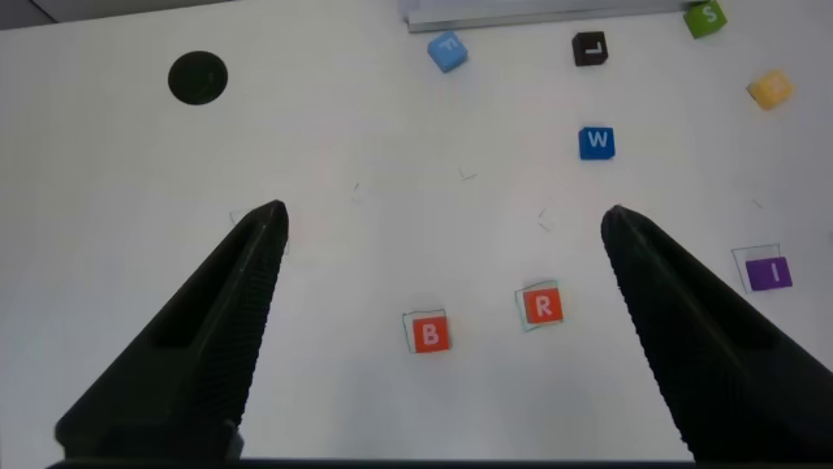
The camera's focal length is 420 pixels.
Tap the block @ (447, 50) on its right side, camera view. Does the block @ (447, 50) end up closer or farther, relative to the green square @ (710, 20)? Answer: farther
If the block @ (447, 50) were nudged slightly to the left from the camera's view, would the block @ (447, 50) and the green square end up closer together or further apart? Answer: further apart
